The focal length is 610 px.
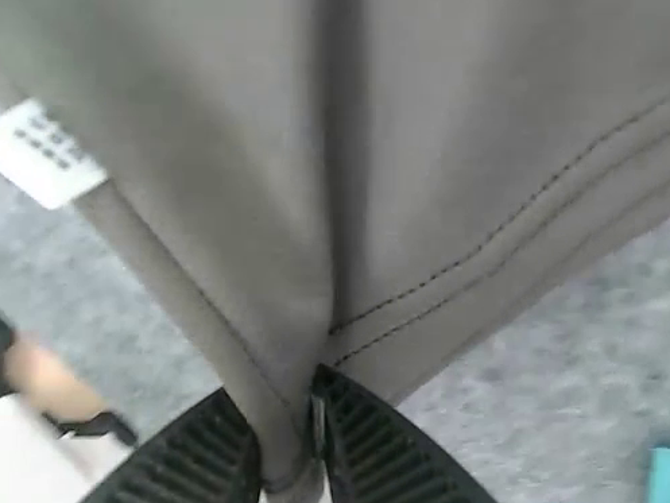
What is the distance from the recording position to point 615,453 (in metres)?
0.16

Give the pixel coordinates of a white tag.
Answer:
(37, 149)

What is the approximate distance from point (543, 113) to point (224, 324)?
0.07 m

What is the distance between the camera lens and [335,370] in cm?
14.0

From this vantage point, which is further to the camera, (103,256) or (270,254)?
(103,256)

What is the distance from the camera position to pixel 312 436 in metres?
0.12

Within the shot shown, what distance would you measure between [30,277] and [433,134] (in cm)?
11.8

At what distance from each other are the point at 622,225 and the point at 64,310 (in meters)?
0.14

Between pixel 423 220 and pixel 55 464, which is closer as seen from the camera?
pixel 423 220

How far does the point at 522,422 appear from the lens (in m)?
0.16

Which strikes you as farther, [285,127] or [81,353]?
[81,353]

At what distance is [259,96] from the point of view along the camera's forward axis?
0.12 metres

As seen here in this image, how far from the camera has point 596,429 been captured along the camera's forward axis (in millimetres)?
158

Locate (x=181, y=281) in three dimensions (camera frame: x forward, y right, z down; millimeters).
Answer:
(112, -28, 5)

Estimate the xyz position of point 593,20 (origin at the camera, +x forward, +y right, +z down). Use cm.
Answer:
(10.8, 4.5, -4.0)

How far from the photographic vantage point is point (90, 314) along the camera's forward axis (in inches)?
6.74

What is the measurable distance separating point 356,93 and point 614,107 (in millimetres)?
48

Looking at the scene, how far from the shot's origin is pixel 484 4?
4.24 inches
